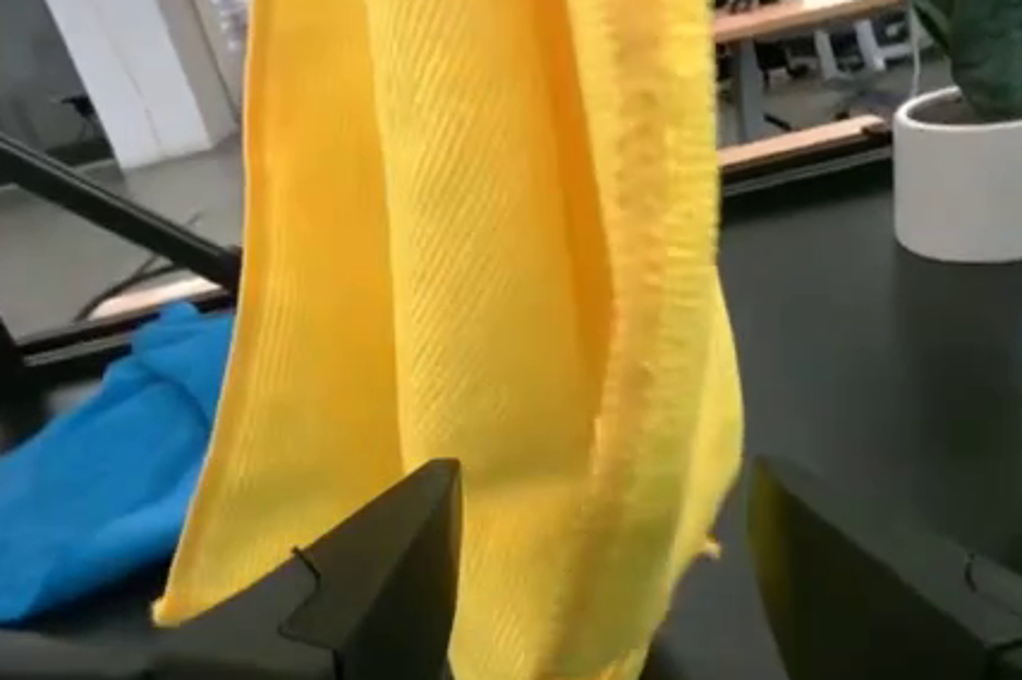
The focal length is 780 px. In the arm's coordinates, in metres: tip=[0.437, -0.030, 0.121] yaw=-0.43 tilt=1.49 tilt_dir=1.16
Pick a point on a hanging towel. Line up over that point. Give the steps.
Hanging towel: pixel (479, 235)
Where the gripper would land: (602, 486)
Offset right in the image ~ -0.010 m
Offset up in the image ~ 0.025 m
Image right, in the arm's axes = (cos(yaw), sin(yaw)) = (cos(-0.43), sin(-0.43)) = (0.909, -0.417)
Image up, in the arm's axes = (-sin(yaw), cos(yaw)) = (0.417, 0.909)
Move = offset right * image right + offset up * image up = -0.010 * (0.909, -0.417) + 0.025 * (0.417, 0.909) = (0.001, 0.027) m
Target = tip + move = (0.437, -0.030) + (0.001, 0.027) = (0.438, -0.003) m
Length of the move = sqrt(0.001**2 + 0.027**2) = 0.027 m
Lined up before moving (within 0.02 m)? 0.027 >= 0.02, so no
